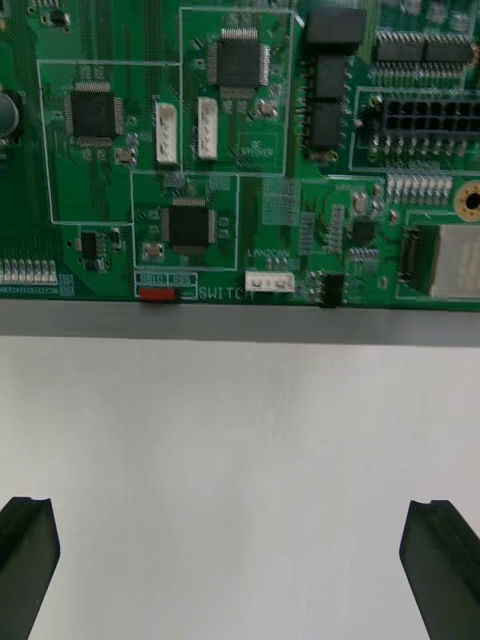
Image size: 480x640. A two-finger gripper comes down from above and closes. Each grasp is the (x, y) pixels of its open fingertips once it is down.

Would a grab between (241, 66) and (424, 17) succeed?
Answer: Yes

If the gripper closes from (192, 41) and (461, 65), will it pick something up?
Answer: Yes

